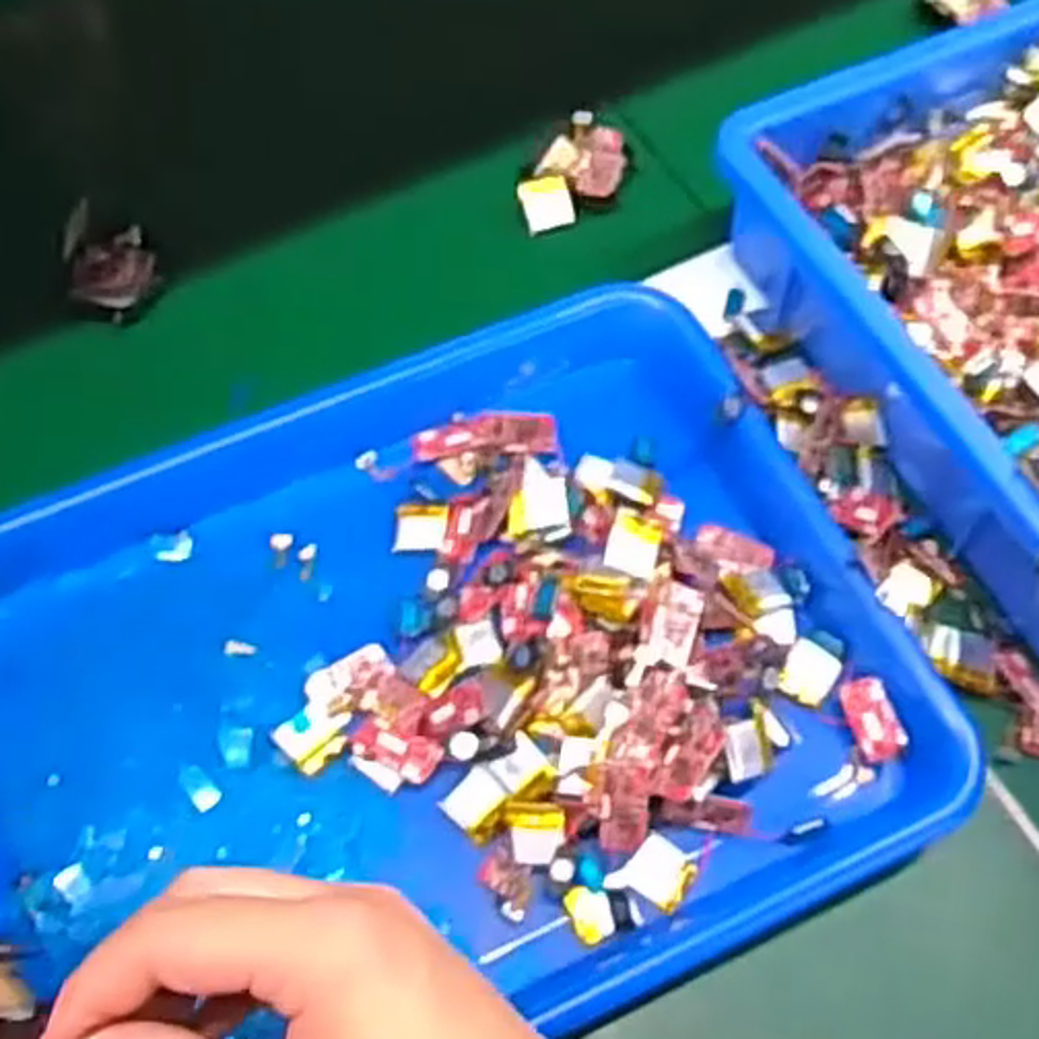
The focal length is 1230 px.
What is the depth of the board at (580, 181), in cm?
54.4
